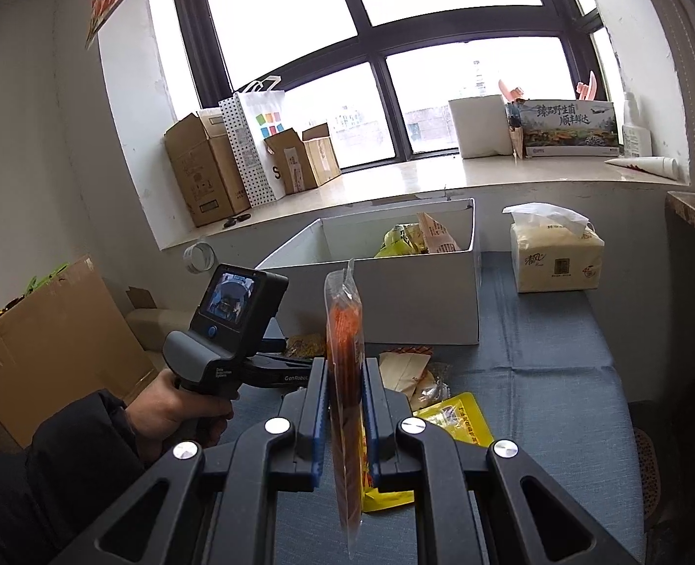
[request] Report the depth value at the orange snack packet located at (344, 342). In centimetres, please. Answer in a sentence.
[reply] The camera is 10.2 cm from the orange snack packet located at (344, 342).
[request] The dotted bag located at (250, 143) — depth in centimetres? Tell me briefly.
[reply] Estimated at 85.7 cm.
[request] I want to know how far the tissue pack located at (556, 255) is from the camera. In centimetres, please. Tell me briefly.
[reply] About 33.1 cm from the camera.
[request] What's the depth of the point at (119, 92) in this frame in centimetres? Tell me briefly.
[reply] 66.0 cm, roughly.
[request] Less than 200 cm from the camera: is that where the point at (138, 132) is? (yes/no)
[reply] Yes
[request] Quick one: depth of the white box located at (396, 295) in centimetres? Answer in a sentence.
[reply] The depth is 33.4 cm.
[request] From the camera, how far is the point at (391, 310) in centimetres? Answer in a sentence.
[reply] It's roughly 34.7 cm from the lens.
